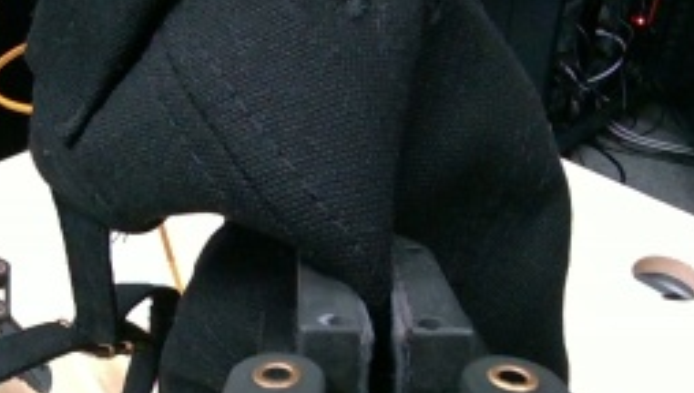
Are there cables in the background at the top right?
Yes, there are.
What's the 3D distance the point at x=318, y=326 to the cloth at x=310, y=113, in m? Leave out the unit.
0.030
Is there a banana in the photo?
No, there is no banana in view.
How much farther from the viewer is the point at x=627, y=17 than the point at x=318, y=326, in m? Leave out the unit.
1.768
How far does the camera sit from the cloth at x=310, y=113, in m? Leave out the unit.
0.084
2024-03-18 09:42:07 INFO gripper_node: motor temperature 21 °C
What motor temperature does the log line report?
The log line reports a motor temperature of 21 °C.
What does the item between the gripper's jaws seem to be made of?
It seems to be made of black woven fabric.
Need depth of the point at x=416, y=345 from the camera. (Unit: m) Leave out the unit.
0.074
